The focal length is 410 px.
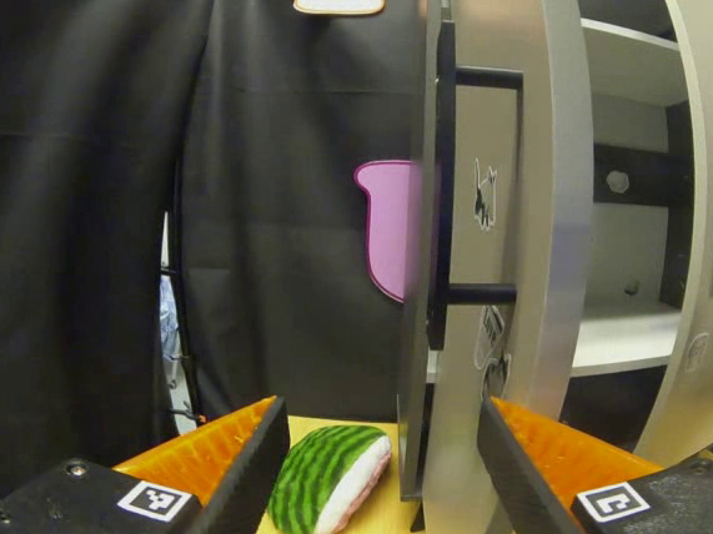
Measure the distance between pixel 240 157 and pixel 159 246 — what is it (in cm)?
23.3

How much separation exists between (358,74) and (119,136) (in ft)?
1.410

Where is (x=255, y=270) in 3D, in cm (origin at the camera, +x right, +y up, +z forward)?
(-19.4, -0.9, 74.6)

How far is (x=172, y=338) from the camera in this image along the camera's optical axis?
71.0cm

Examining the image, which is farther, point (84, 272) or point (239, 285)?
point (239, 285)

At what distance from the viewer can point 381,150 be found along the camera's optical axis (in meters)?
0.675

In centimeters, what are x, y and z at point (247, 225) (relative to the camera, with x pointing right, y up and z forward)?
(-20.2, 8.5, 71.7)

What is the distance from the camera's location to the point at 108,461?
47.4cm

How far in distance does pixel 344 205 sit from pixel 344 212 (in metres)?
0.015

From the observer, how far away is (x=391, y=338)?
755 millimetres

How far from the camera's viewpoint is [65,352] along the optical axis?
41.8cm

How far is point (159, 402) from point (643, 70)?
105.6 cm

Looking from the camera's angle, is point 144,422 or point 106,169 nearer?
point 106,169

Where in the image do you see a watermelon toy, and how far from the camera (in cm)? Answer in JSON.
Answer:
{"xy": [326, 479], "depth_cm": 46.5}

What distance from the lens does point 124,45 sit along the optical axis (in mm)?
416

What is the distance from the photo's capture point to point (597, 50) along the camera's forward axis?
0.390m

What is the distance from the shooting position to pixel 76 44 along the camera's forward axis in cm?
33.6

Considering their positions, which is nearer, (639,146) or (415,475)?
(415,475)
